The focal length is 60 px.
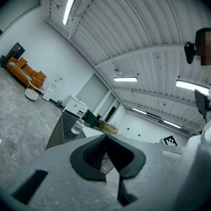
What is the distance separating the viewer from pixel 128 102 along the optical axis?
4.928 metres

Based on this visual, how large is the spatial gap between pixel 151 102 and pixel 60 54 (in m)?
5.278

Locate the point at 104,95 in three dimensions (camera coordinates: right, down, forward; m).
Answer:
(-0.102, -0.684, 4.343)

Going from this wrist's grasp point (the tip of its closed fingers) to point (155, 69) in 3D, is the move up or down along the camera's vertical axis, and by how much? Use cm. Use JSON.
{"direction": "up", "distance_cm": 118.4}

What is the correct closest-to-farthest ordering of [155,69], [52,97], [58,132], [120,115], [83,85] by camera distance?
[58,132], [155,69], [52,97], [83,85], [120,115]

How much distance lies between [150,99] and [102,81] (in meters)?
3.037

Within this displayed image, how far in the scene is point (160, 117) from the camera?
3.637 meters

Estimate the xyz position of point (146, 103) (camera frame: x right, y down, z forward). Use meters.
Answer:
(2.590, -0.135, 3.478)

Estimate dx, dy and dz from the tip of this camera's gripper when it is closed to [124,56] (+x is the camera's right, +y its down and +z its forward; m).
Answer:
(0.575, -1.556, 1.446)

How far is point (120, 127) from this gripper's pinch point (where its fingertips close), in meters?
6.348

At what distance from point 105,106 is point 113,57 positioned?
336.4cm

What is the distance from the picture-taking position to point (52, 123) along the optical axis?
51.32 inches

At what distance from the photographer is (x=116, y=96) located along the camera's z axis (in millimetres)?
4948

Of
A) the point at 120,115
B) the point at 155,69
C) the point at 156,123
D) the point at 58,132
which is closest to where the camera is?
the point at 58,132

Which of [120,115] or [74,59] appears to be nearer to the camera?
[74,59]

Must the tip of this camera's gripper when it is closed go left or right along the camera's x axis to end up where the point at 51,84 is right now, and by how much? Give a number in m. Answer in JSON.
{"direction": "left", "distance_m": 2.254}

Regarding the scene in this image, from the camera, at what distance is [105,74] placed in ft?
11.390

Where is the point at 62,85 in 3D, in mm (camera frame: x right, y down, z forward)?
(-2018, -959, 2535)

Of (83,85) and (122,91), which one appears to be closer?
(83,85)

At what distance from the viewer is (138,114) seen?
5.146 meters

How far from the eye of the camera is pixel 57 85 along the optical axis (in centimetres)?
221.3

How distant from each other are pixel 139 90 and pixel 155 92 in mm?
780

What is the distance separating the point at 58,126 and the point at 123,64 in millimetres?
2679

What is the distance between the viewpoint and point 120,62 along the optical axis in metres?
2.122

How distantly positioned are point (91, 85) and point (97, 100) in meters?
1.061

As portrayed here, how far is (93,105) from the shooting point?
403.7 centimetres

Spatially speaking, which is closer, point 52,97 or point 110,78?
point 52,97
